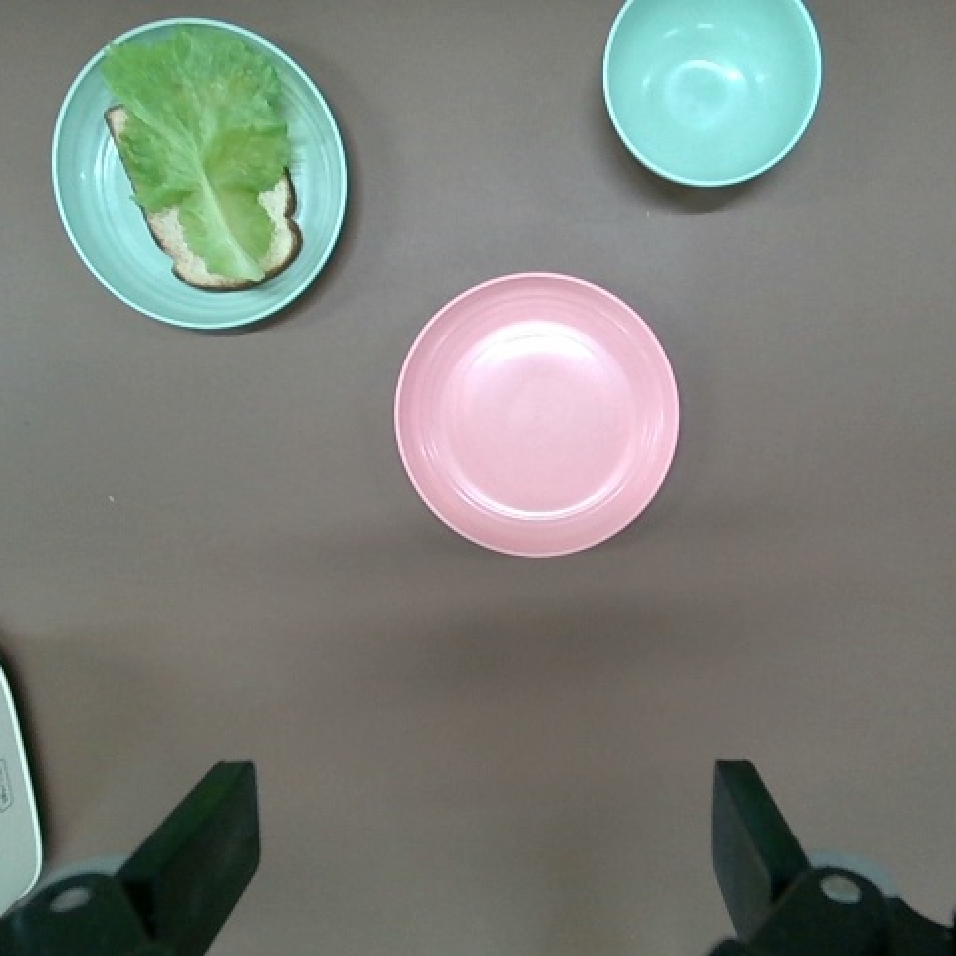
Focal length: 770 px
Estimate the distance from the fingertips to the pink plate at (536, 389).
41.1 centimetres

